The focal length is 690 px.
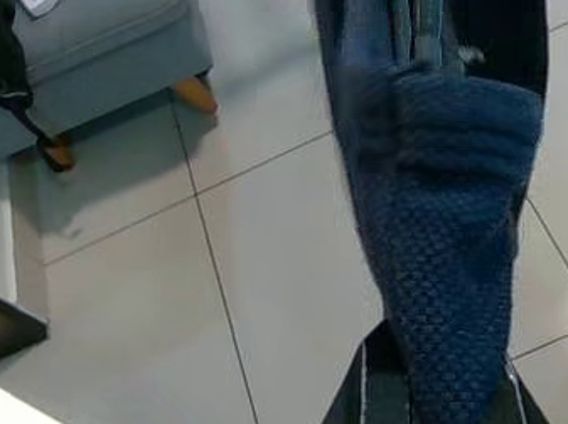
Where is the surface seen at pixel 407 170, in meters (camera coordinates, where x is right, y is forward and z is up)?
(0.015, 0.084, 0.005)

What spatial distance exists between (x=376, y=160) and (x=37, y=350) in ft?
4.065

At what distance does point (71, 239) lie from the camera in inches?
52.13

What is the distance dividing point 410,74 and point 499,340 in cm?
3.7

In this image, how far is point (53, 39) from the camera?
1.143 metres

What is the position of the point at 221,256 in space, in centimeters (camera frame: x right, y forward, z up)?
(-10.7, 122.0, -7.9)

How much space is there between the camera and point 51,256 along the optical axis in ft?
4.320

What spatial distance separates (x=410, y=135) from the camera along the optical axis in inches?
3.33

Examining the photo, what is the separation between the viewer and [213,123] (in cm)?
138.4

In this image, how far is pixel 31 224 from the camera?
1.325 m

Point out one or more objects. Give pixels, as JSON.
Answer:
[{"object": "grey ottoman", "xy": [75, 21]}]

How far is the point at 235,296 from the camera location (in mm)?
1172

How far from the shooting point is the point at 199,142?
1370 millimetres
